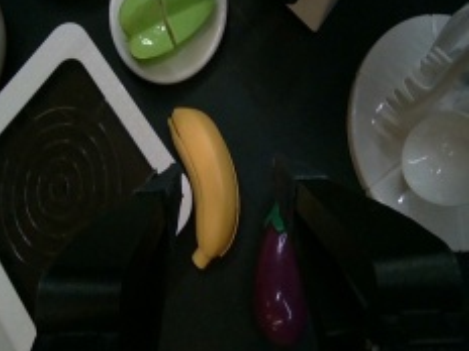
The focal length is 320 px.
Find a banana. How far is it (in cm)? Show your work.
Position in the image: (203, 152)
Endpoints: (192, 187), (236, 179)
Apparent span = √((236 - 192)² + (187 - 179)²) = 45 px
True span ≈ 3.2 cm
Distance = focal length × true span / apparent span = 320 × 3.2 / 45 = 22.8 cm
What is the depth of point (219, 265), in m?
0.25
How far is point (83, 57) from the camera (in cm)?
24.4
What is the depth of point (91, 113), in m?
0.24
